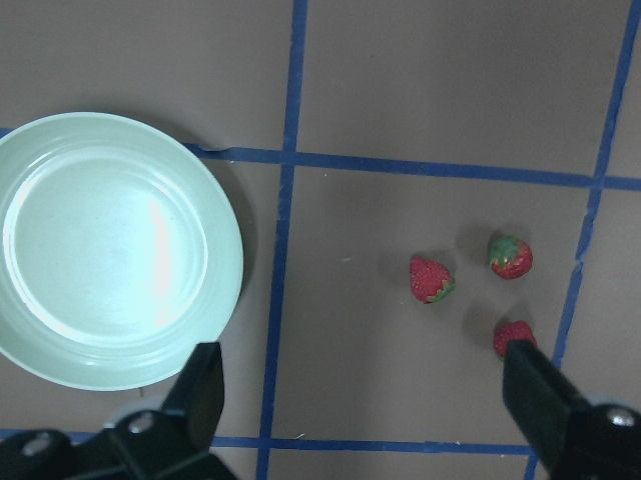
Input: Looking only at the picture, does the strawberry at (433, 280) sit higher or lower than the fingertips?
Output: Higher
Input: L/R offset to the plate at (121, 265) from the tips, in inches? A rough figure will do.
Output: Left 7 in
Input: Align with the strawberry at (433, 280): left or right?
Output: Right
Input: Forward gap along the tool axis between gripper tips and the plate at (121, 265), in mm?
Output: 179 mm
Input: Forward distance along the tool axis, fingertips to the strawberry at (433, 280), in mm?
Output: 181 mm
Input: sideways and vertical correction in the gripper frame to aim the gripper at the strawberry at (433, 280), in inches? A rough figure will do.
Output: Right 2 in / down 1 in
